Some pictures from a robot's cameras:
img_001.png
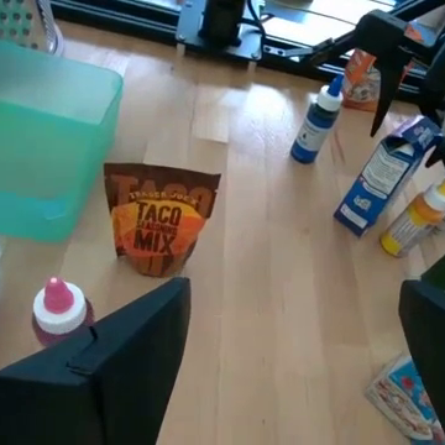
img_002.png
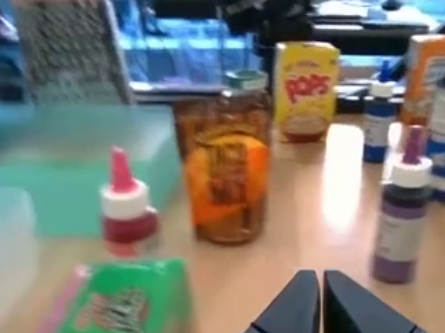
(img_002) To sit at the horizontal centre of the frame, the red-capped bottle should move right.
